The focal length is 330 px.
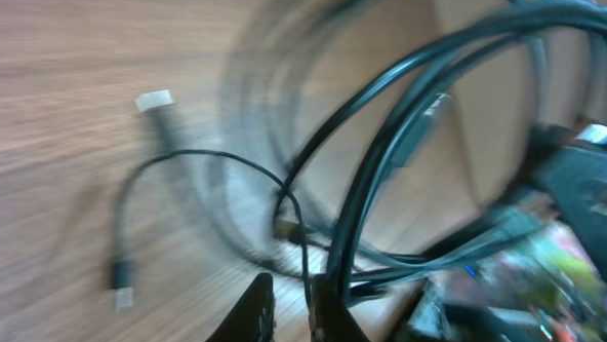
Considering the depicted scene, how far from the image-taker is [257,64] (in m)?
0.339

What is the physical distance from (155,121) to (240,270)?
0.482 feet

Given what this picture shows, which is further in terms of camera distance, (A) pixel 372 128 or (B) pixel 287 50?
(A) pixel 372 128

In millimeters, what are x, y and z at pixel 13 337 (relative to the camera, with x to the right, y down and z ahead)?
(-163, 94, 182)

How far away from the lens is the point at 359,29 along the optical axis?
49.6cm

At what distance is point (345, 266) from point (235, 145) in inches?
8.08

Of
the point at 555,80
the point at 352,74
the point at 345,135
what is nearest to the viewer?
the point at 345,135

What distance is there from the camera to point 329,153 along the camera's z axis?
1.350 ft

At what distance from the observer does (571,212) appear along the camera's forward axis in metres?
0.125

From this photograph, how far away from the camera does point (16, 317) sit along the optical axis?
0.183 m

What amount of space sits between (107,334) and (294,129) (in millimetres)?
250

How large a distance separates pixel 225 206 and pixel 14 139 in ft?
0.501

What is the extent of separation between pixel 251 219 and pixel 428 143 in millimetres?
447

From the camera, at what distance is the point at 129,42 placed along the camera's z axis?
24.6cm

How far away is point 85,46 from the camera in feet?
0.735

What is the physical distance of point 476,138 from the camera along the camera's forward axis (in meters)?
0.825

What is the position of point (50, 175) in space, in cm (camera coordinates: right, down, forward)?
(-15.8, 0.3, 20.2)

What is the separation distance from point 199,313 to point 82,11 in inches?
9.40

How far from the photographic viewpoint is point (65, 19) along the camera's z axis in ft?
0.711

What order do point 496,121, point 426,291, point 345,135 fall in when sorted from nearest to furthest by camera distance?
point 345,135 < point 426,291 < point 496,121

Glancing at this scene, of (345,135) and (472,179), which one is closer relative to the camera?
(345,135)

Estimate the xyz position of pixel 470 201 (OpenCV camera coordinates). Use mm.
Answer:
(393, 73, 791)

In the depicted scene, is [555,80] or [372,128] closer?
[372,128]
